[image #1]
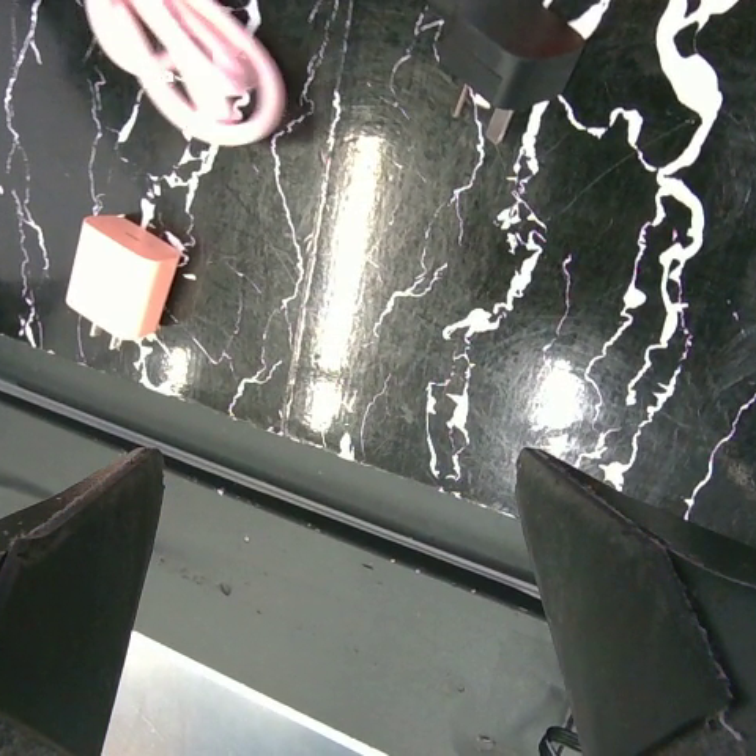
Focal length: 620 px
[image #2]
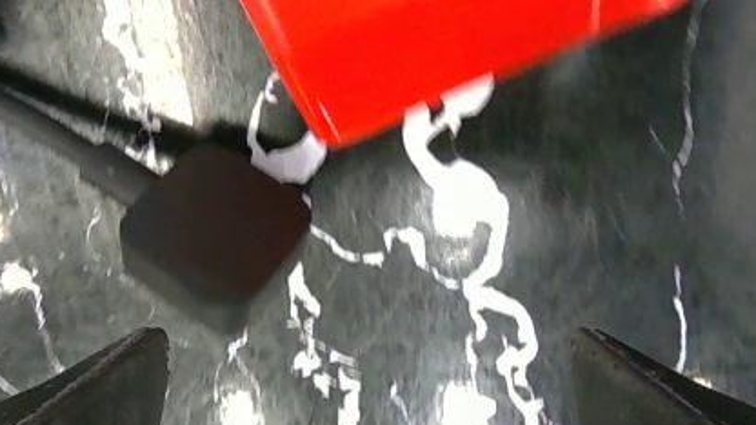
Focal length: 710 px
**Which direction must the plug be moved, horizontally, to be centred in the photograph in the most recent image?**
Right

